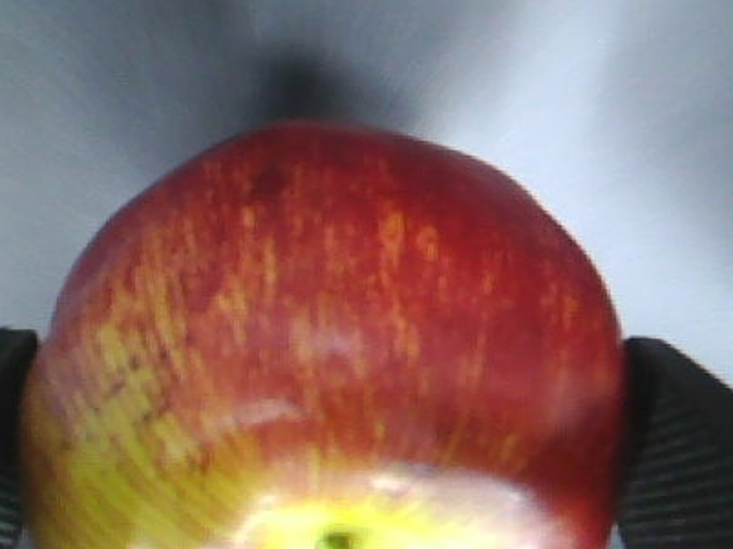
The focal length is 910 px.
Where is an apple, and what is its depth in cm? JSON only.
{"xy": [324, 403], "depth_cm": 9.0}
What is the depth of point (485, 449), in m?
0.093
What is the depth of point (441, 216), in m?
0.103
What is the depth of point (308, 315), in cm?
9.4
